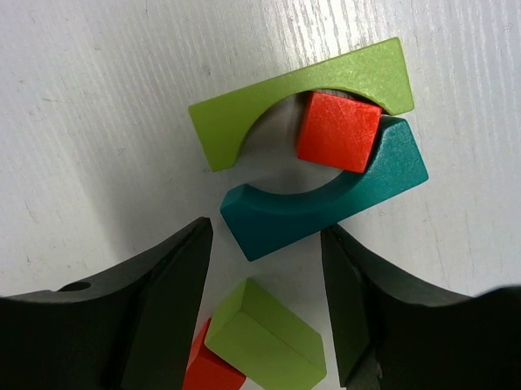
<question>Suppose the image is mirrored top-to-bottom; is the red block located at (338, 126) then positioned lower in it than the teal block located at (265, 222)?</question>
<answer>Yes</answer>
<question>Is it false or true that the red block located at (338, 126) lies on the side of the lime-green block located at (255, 333) opposite the left?</question>
<answer>True</answer>
<question>With y measured upward from the image's bottom edge, is the y of the red block located at (338, 126) greater than the y of the teal block located at (265, 222)?</question>
<answer>Yes</answer>
<question>After turning the image a quarter turn clockwise, would the red block located at (338, 126) sit above or below the lime-green block located at (255, 333)?</question>
<answer>Below</answer>
